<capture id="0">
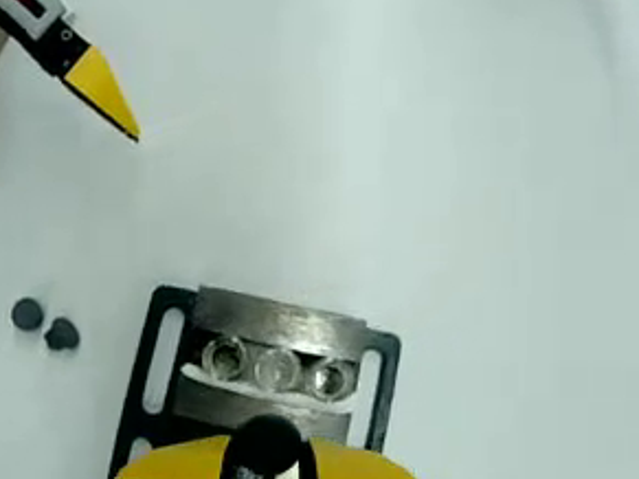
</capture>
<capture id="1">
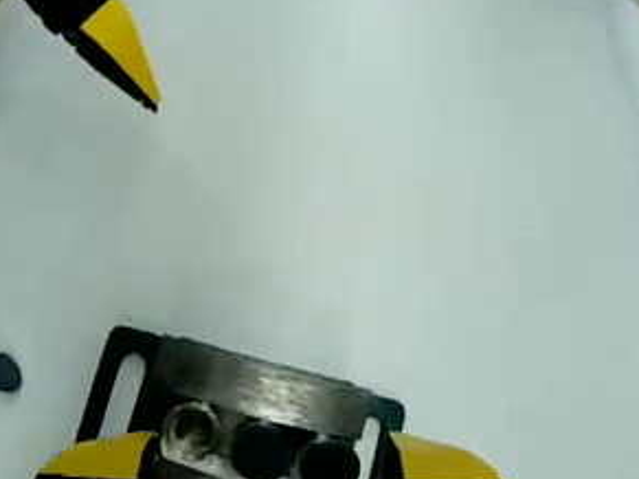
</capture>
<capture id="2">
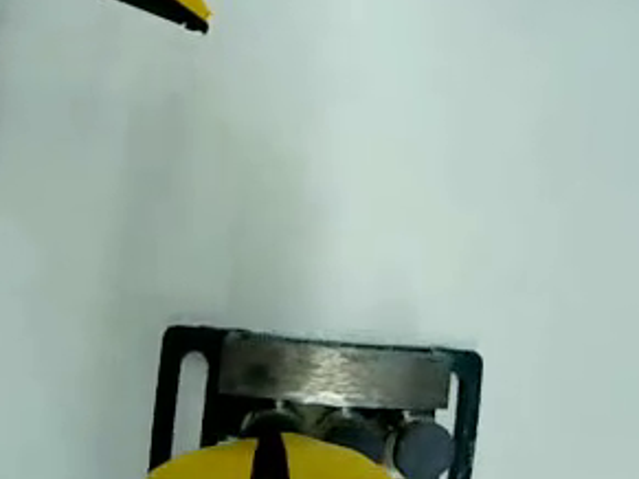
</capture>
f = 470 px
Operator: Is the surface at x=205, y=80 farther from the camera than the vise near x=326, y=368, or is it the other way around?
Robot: I think the surface at x=205, y=80.
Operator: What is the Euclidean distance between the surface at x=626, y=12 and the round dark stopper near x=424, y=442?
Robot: Around 32.9 cm, point to point.
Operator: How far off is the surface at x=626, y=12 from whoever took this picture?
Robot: About 26.0 cm from the camera.
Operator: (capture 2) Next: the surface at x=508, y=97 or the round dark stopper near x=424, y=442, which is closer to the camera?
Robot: It looks like the round dark stopper near x=424, y=442 is nearer.
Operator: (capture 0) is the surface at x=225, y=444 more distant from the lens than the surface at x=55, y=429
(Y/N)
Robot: N
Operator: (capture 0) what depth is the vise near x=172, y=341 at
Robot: I'd estimate 22.7 cm.
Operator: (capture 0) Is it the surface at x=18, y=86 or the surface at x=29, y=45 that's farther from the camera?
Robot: The surface at x=18, y=86 sits farther back.
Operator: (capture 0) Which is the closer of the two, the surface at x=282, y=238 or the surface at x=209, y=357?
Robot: The surface at x=209, y=357 is the nearer one.
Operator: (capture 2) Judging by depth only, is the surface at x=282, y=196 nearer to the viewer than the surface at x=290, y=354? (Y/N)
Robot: N
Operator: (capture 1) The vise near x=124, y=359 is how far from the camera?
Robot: Around 18.1 cm.
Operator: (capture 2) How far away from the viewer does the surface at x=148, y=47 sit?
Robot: That's 21.4 cm.
